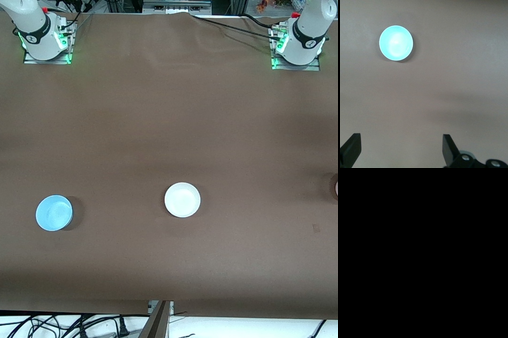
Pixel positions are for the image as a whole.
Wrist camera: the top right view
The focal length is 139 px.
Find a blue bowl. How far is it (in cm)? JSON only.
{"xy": [396, 42], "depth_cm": 52.6}
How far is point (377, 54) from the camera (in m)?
0.54
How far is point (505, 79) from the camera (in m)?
0.55
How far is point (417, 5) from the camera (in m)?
0.51
